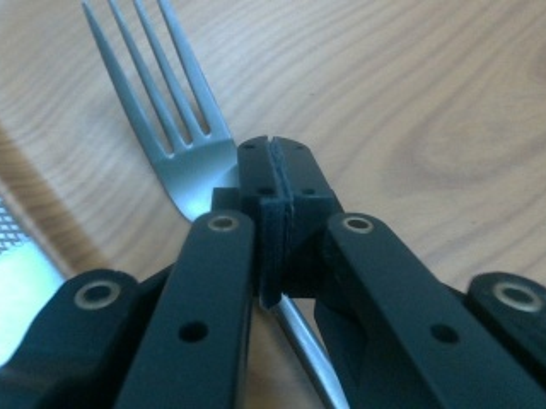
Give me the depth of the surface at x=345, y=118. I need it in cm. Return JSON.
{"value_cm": 11.8}
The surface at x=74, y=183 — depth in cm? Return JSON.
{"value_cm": 9.4}
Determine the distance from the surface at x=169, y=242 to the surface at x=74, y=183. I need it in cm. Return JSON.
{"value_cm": 3.0}
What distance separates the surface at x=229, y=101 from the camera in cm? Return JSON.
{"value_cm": 10.8}
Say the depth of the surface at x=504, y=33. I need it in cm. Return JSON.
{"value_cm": 13.8}
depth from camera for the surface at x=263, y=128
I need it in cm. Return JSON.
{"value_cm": 11.1}
